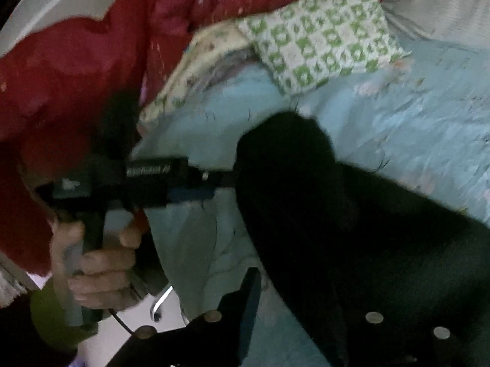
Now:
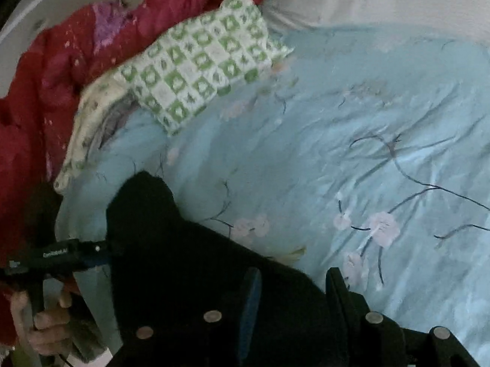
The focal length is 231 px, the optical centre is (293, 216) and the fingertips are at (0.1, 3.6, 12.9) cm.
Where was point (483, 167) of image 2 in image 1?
out of view
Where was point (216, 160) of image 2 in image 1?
[360, 124]
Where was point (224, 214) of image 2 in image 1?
[383, 169]
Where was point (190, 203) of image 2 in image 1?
[339, 154]
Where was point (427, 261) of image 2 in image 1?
out of view
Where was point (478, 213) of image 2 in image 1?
out of view
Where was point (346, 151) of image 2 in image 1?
[483, 146]
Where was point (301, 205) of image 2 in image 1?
[459, 176]
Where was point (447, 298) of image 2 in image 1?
out of view
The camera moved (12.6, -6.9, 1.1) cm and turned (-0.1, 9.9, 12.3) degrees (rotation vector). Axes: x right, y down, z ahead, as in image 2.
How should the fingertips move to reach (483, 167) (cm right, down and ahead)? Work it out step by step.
Same point in image 1: out of view, so can't triangulate
Depth by eye: about 16.5 cm
Right of the camera: about 18.6 cm
Down from the camera: about -4.8 cm
From the fingertips = (right, down, depth) - fingertips = (18.6, -4.8, 16.5) - (0.1, 3.6, 12.9) = (18.5, -8.4, 3.6) cm
Would the fingertips close on that exact spot? no
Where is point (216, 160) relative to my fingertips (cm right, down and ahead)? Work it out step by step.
Same point in image 1: (360, 124)
Lens distortion: too large to triangulate
Depth by eye: about 32.2 cm
Right of the camera: about -11.4 cm
Down from the camera: about -8.3 cm
From the fingertips = (right, down, depth) - fingertips = (-11.4, -8.3, 32.2) - (0.1, 3.6, 12.9) = (-11.5, -11.9, 19.3) cm
Would the fingertips close on that exact spot? no
